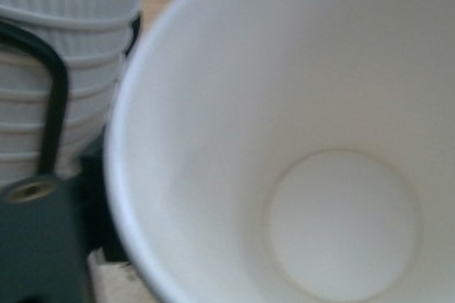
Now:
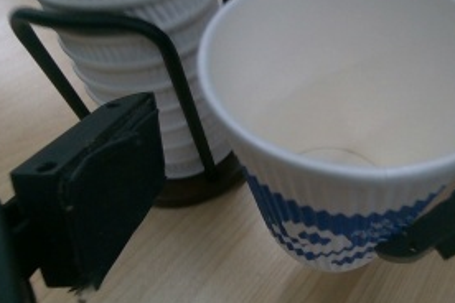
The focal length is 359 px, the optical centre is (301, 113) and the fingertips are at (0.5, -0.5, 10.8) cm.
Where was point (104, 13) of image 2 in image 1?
out of view
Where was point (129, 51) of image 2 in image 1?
[6, 74]
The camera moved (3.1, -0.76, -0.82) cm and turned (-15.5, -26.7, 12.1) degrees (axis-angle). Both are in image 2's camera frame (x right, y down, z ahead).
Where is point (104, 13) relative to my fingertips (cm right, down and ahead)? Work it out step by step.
Same point in image 1: out of view, so can't triangulate
Depth by eye ≈ 13.5 cm
Right of the camera = (x - centre x) · depth / focal length = (104 - 301) · 13.5 / 359 = -7.4 cm
Down from the camera = (y - centre y) · depth / focal length = (13 - 113) · 13.5 / 359 = -3.8 cm
From the fingertips = (right, down, depth) - fingertips = (-7.4, -3.8, 13.5) - (0.5, -0.5, 10.8) = (-7.9, -3.3, 2.7) cm
Is that point where the fingertips would close? no
